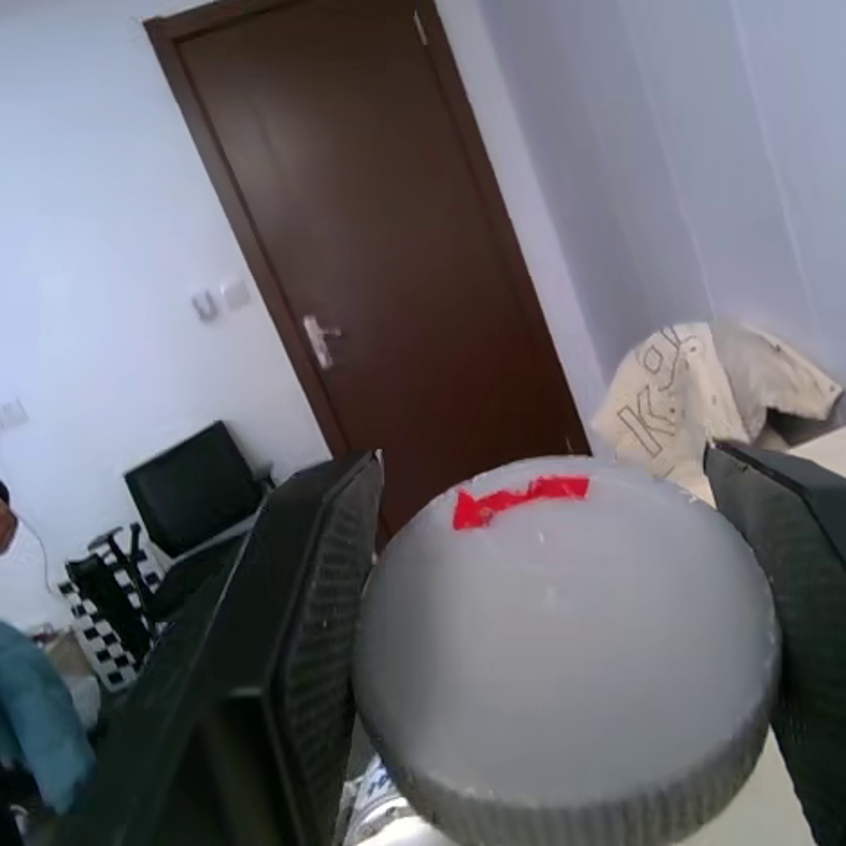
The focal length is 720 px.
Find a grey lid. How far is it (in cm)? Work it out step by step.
Pixel: (567, 664)
Edge pixels: (358, 650), (778, 660)
Size in pixels = √((778 - 358)² + (660 - 650)²) = 420 px
True size ≈ 4.4 cm
Depth = focal length · true size / size in pixels = 720 · 4.4 / 420 = 7.5 cm
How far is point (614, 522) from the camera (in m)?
0.08
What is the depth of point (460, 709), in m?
0.07
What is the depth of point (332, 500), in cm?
7.6
